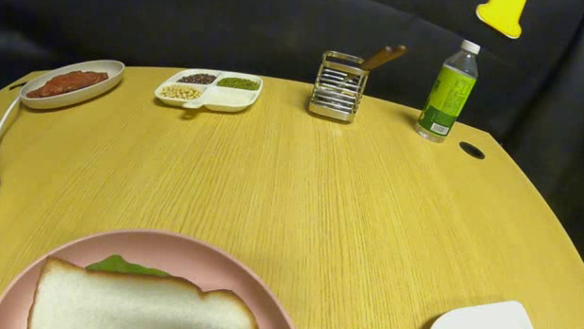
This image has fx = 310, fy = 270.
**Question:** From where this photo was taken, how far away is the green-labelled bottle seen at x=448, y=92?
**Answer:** 451 millimeters

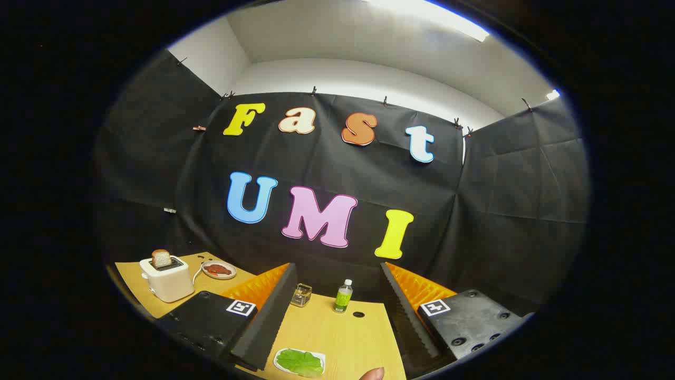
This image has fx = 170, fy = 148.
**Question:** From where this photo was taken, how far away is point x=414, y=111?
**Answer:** 915 millimeters

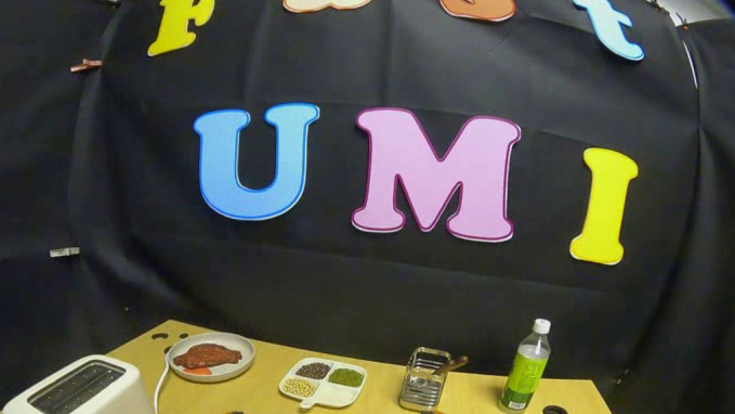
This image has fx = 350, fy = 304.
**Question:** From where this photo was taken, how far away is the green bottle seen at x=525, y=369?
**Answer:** 500 millimeters

